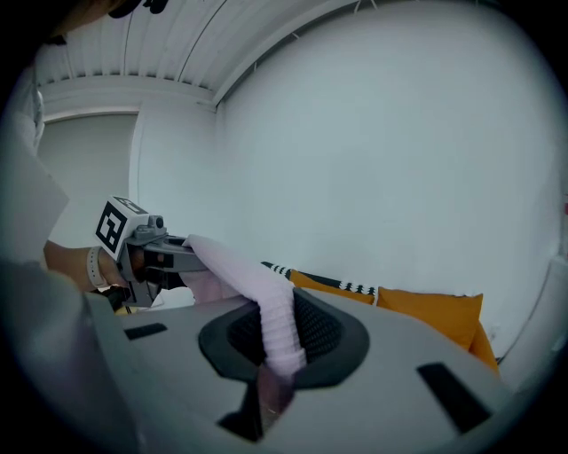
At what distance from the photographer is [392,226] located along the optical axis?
0.568m

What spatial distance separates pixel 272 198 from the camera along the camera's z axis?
41.62 inches

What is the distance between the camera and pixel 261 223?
3.917 ft

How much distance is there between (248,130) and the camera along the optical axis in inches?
45.50

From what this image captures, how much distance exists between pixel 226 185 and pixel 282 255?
1.109 meters

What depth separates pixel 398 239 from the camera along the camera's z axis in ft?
1.825

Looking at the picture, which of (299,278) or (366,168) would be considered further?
(299,278)

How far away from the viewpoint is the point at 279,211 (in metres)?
1.035

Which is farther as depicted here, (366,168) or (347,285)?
(347,285)

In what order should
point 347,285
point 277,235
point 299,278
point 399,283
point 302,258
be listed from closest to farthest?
point 399,283 < point 347,285 < point 299,278 < point 302,258 < point 277,235

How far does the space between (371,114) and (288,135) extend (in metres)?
0.566

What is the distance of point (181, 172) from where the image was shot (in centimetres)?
128.8

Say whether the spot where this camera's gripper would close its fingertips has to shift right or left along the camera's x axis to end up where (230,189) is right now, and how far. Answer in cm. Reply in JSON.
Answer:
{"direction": "left", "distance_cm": 66.8}

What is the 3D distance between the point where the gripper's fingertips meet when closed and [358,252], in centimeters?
72.7

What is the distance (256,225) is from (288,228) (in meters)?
0.395

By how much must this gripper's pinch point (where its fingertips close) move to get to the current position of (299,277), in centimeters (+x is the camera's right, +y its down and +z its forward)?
(8.5, 30.1, 74.3)

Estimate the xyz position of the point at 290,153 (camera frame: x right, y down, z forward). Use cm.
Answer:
(2.0, -50.8, 89.1)

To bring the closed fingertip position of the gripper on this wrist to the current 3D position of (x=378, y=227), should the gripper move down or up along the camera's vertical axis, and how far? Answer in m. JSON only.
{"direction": "up", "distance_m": 0.039}

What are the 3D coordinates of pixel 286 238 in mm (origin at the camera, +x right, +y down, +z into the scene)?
(-12, 111, 1028)

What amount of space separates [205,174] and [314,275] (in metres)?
1.697

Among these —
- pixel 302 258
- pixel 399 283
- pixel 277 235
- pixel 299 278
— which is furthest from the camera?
pixel 277 235

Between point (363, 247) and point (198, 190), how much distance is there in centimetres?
179.0

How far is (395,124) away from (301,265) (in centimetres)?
105.1

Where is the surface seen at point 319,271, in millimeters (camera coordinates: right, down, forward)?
(216, 326, 882)

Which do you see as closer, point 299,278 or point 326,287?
point 326,287

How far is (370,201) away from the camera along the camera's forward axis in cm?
62.6

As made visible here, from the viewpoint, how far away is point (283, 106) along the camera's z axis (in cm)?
86.0
